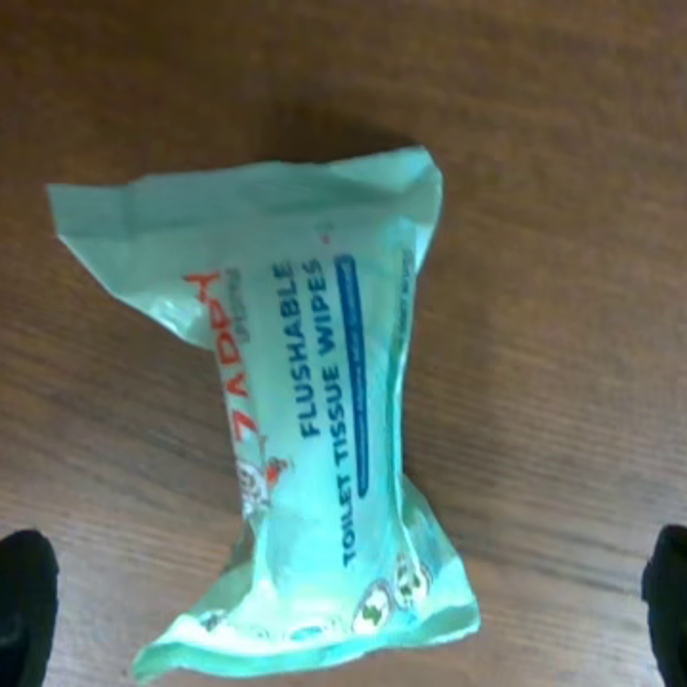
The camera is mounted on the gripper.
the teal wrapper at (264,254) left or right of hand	Left
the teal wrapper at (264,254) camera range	11.1 cm
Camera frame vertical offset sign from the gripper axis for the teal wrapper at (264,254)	Up
